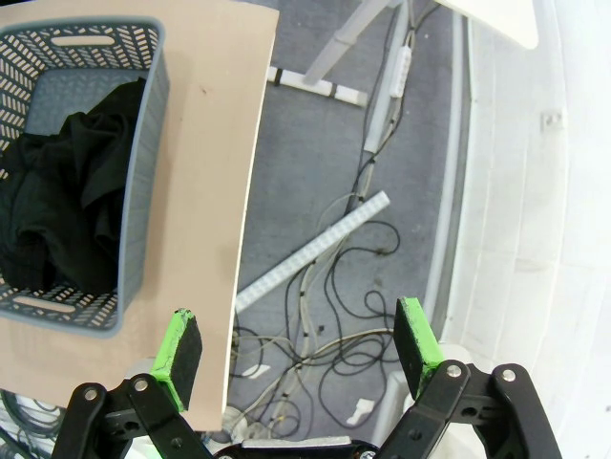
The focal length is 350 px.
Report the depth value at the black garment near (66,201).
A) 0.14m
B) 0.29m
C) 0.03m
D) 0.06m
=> B
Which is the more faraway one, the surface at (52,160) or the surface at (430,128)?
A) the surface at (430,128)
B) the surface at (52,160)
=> A
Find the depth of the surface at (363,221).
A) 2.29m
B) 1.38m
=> B
